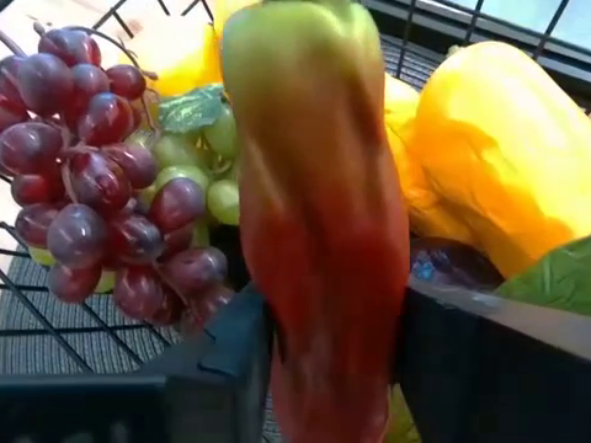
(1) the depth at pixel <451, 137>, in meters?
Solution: About 0.152 meters
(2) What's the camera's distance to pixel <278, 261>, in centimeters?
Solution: About 7.8 centimeters
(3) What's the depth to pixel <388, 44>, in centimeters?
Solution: About 28.0 centimeters
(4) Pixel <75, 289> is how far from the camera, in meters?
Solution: About 0.137 meters
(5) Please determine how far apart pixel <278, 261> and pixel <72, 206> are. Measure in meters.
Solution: About 0.089 meters
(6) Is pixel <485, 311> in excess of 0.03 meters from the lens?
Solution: Yep
